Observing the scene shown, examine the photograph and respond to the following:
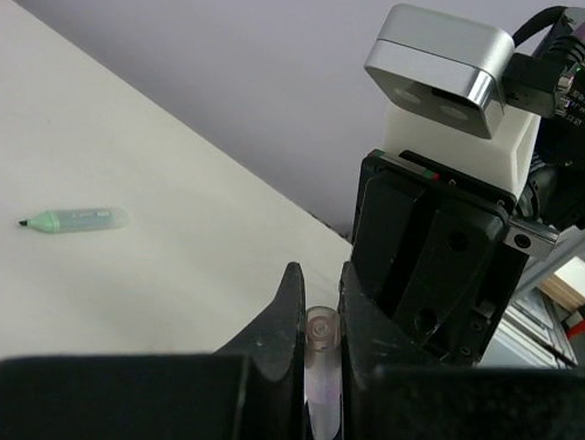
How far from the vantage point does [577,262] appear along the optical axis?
1.200 metres

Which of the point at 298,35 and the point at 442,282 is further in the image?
the point at 298,35

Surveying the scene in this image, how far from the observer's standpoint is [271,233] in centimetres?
66.8

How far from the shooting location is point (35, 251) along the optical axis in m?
0.443

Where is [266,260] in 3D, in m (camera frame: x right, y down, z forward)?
(-0.034, 0.054, 0.618)

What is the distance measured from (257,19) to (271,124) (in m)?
0.164

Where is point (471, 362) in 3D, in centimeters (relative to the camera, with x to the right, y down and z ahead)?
(8.0, 6.4, 19.9)

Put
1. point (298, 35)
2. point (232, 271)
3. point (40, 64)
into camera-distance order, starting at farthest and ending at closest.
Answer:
1. point (298, 35)
2. point (40, 64)
3. point (232, 271)

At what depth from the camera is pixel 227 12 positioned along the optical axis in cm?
70.6

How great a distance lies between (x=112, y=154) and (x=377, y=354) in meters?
0.577

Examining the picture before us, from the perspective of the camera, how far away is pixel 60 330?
0.404 meters

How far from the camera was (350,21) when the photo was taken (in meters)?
0.672

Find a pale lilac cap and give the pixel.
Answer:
[321,338]

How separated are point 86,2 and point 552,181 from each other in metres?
0.765

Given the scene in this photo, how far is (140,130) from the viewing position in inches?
26.05

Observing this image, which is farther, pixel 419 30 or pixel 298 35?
pixel 298 35

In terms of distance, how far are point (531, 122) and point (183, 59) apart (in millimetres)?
693

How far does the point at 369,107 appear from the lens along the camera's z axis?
0.728 metres
